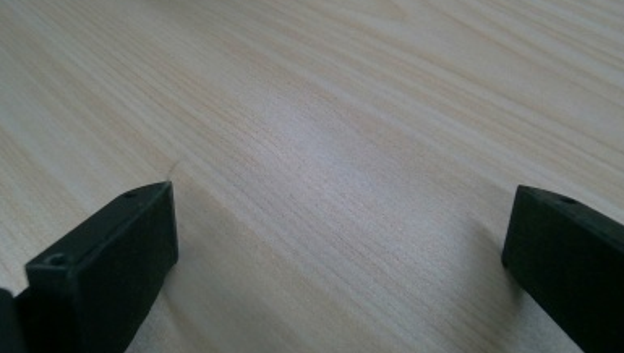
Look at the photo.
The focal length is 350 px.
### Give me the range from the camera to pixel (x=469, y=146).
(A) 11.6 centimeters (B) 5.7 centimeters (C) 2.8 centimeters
A

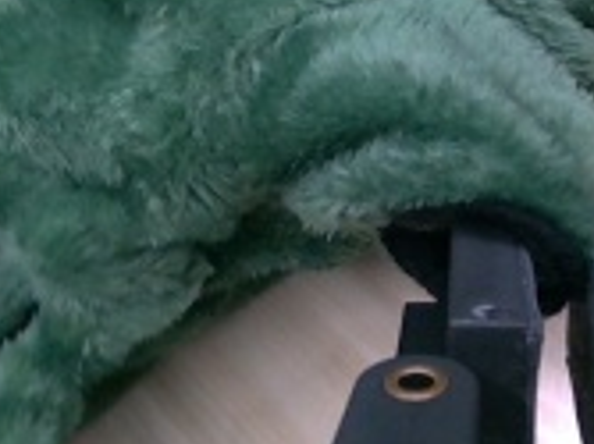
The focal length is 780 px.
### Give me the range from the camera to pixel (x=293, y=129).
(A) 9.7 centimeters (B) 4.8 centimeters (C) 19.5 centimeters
A

